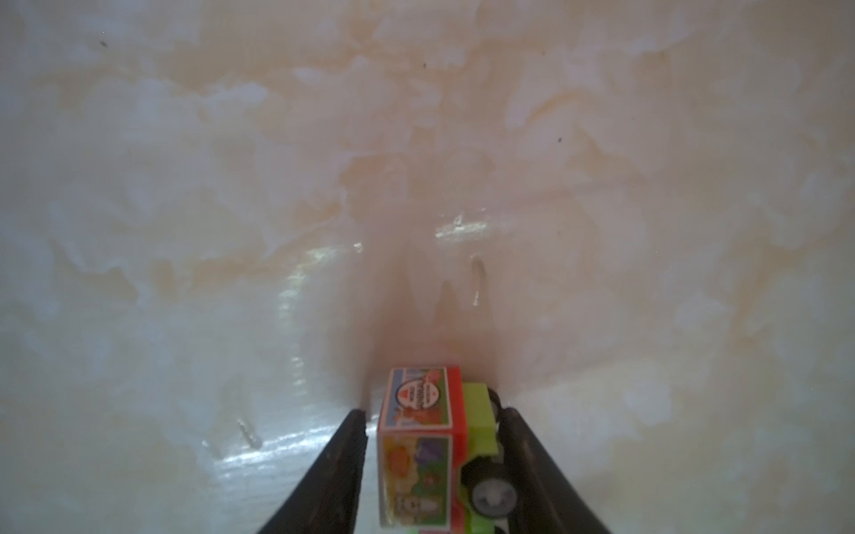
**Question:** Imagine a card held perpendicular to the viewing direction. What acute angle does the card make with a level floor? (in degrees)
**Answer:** 14 degrees

